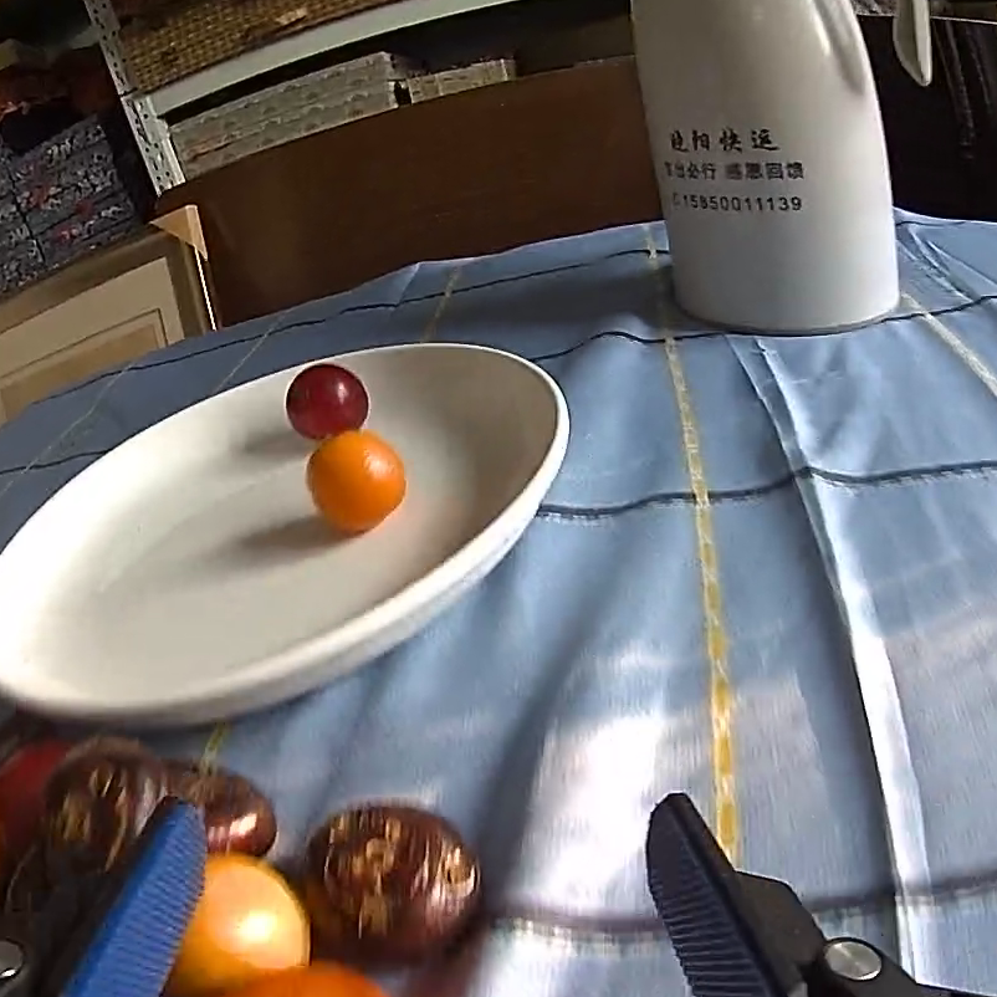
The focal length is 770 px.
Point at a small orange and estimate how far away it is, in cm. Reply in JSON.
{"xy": [351, 473], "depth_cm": 28.8}
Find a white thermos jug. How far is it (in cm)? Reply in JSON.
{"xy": [751, 51], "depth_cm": 27.8}
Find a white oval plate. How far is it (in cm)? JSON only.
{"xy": [178, 584], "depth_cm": 31.4}
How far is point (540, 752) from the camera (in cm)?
19.7
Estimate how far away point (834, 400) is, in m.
0.30
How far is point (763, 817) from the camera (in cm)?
16.5
